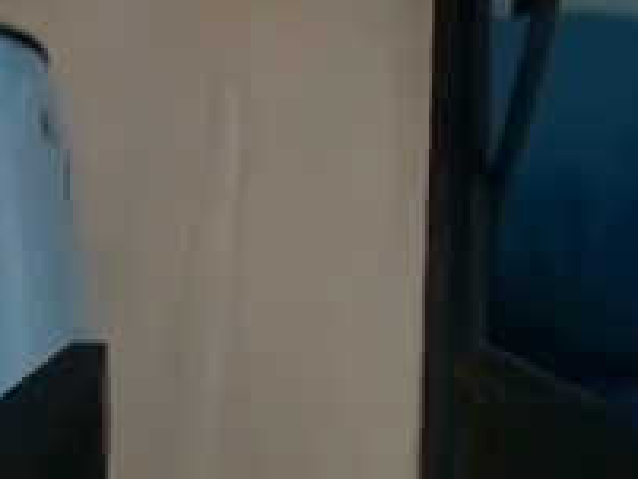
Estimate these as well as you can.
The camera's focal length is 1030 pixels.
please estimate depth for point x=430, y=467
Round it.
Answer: ~10 in.
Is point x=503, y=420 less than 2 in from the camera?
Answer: Nope.
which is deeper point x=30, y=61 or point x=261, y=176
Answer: Point x=261, y=176.
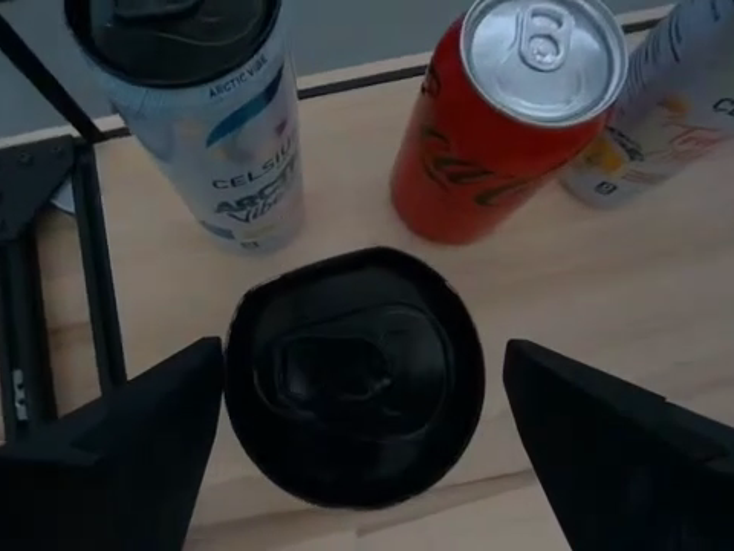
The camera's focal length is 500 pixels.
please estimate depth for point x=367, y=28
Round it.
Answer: ~52 in.
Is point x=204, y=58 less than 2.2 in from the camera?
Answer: Nope.
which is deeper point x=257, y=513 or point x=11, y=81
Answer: Point x=11, y=81.
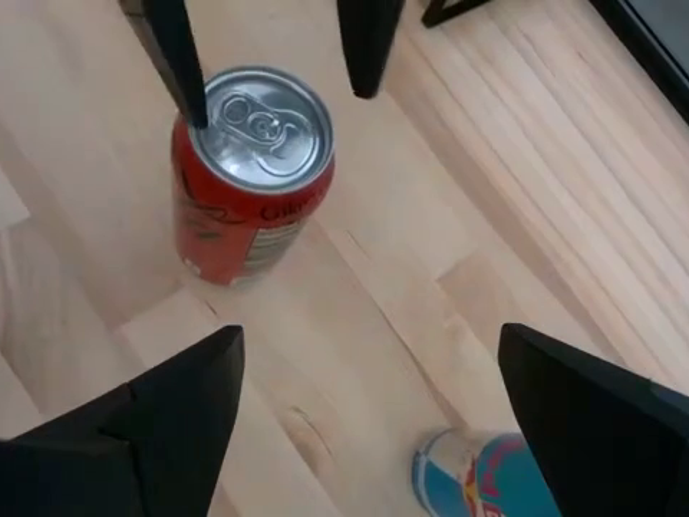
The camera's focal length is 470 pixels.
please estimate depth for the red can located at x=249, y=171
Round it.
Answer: ~6 in.
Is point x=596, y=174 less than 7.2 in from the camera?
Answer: Nope.
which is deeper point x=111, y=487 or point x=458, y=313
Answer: Point x=458, y=313.
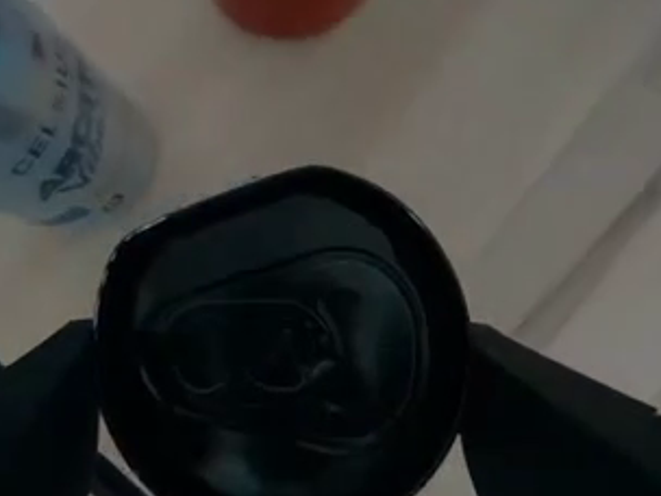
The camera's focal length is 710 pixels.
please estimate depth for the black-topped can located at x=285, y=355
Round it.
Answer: ~4 in.
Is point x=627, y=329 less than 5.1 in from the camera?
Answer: Nope.
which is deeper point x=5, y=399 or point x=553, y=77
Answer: Point x=553, y=77.
